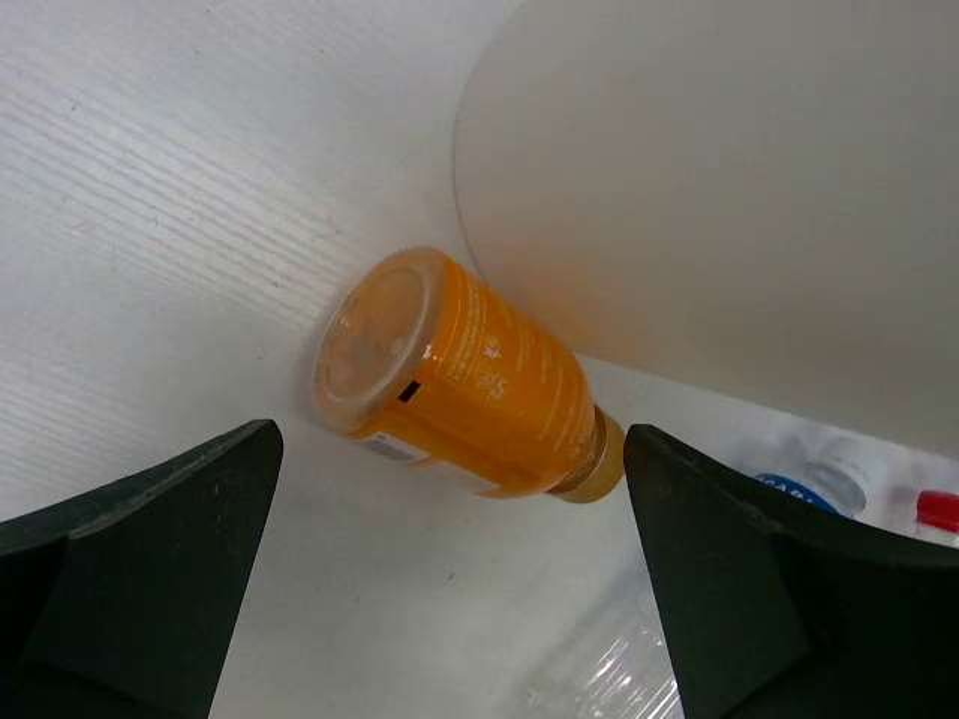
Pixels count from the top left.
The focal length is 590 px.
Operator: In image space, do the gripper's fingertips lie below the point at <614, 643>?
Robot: No.
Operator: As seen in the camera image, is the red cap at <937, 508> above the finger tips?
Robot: No.
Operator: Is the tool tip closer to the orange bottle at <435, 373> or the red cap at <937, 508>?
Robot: Between the red cap at <937, 508> and the orange bottle at <435, 373>, the end-of-arm tool is nearest to the orange bottle.
